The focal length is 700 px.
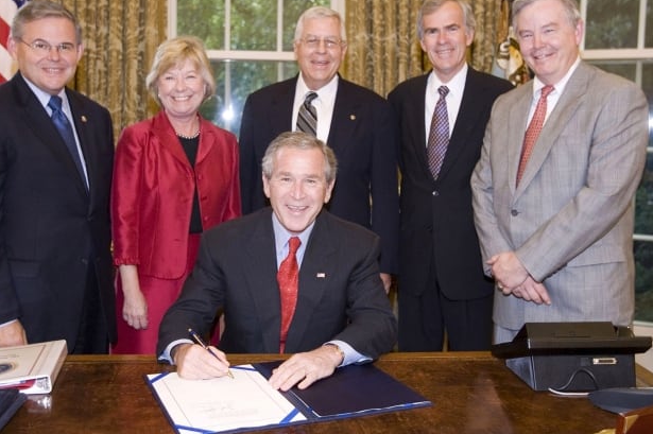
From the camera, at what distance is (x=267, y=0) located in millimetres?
4626

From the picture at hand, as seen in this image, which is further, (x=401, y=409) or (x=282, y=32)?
(x=282, y=32)

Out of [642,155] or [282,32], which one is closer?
[642,155]

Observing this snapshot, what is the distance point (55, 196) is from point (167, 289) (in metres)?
0.57

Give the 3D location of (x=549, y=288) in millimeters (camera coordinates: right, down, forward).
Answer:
(748, 238, 2369)

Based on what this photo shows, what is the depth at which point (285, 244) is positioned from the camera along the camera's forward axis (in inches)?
84.8

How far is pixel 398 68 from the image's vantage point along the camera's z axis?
14.5 ft

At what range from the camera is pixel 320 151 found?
2150mm

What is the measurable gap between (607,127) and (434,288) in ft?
3.15

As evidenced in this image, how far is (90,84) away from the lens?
165 inches

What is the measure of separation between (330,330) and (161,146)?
104 cm

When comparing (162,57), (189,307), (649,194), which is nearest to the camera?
(189,307)

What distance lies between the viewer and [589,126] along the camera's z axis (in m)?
2.30

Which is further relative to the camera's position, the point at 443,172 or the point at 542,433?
the point at 443,172

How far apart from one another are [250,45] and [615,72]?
7.83 feet

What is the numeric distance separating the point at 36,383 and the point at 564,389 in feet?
4.00

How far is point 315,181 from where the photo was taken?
2129 mm

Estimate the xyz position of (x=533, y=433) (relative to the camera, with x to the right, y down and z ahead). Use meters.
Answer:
(0.42, 0.44, 1.44)

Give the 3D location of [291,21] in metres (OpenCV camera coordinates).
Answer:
(-0.24, -1.31, 4.65)

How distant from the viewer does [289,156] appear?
6.97 feet

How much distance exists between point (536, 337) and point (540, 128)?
94 cm

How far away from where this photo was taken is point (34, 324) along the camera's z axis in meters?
2.33

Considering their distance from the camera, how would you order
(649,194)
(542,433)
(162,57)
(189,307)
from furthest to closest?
(649,194) > (162,57) > (189,307) > (542,433)
